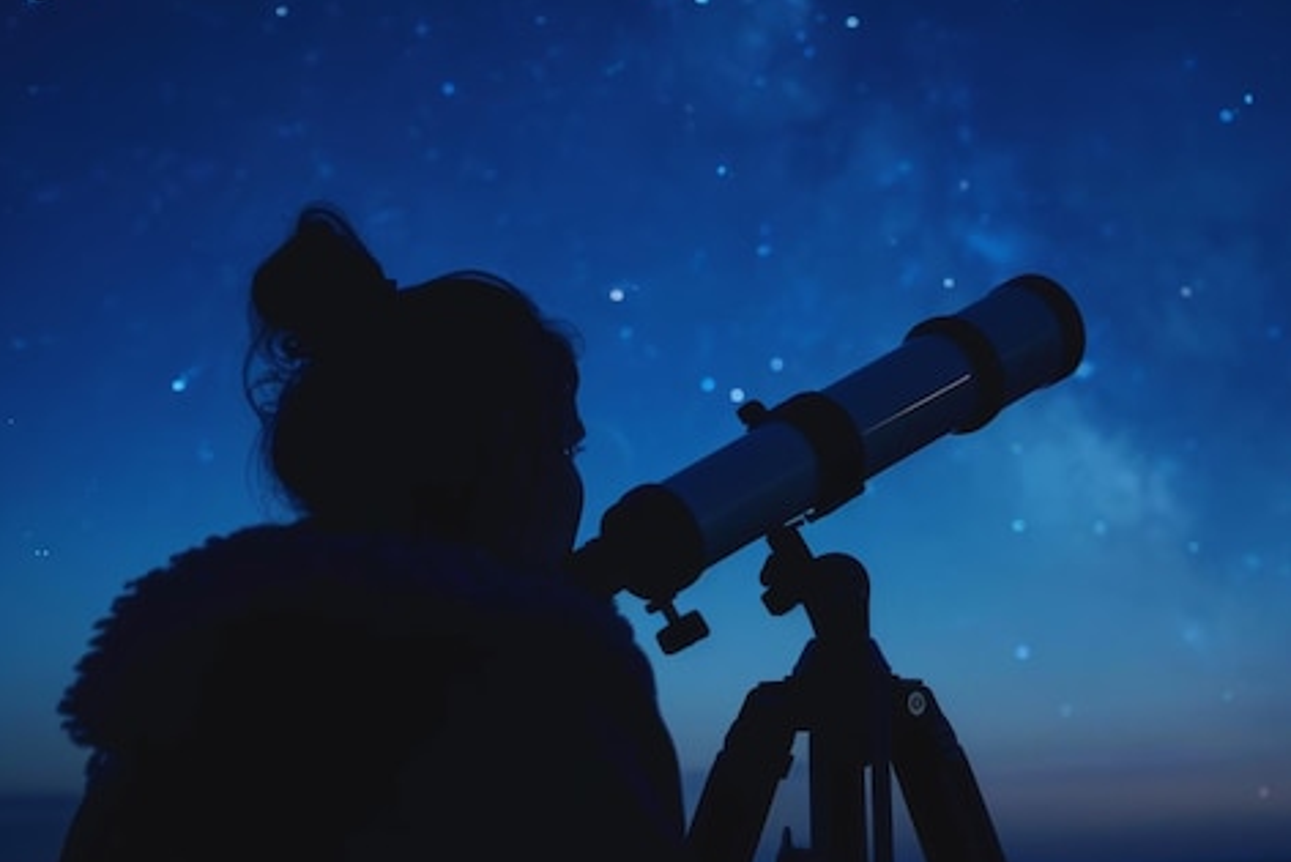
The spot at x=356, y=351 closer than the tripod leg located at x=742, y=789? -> yes
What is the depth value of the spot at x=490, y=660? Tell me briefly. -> It's about 61.9 cm away.
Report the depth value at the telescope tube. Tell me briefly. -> 120.4 cm, roughly.
